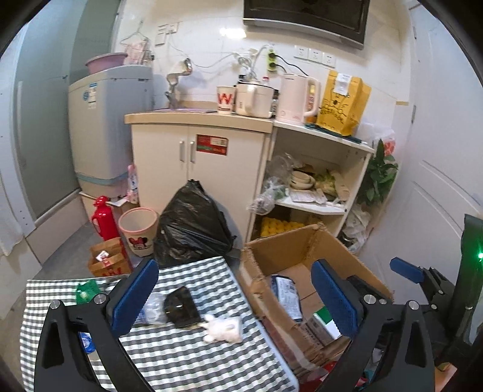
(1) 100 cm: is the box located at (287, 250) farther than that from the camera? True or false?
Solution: False
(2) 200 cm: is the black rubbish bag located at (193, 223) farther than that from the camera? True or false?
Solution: False
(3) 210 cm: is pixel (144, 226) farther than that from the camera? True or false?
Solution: False
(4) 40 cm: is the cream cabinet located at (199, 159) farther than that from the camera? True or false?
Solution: True
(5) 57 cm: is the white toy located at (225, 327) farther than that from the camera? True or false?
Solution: False
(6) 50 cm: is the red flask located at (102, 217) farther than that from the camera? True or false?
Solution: True
